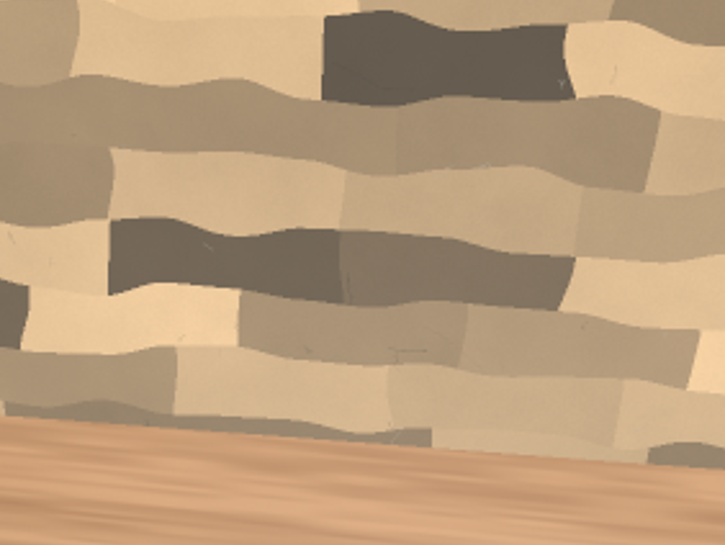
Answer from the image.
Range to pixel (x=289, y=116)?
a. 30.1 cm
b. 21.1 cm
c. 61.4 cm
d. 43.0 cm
a. 30.1 cm
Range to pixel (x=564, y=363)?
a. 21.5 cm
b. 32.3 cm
b. 32.3 cm
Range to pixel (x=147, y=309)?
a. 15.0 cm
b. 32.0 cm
b. 32.0 cm
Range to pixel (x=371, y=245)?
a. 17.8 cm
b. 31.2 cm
b. 31.2 cm
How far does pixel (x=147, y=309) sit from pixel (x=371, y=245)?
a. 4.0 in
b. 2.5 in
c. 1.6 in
b. 2.5 in
